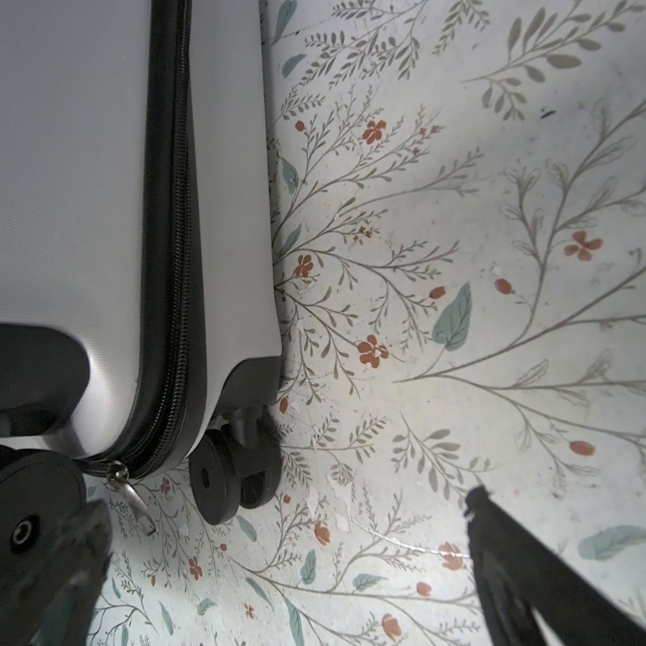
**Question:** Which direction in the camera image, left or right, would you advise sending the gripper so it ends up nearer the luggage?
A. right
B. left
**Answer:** B

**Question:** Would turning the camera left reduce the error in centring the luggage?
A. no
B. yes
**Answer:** B

